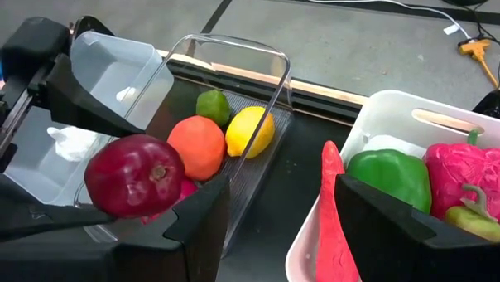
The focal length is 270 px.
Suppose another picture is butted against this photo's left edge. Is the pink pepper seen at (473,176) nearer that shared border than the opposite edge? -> No.
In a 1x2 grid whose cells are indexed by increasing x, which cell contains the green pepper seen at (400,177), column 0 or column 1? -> Column 1.
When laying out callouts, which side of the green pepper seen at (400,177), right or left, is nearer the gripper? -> Left.
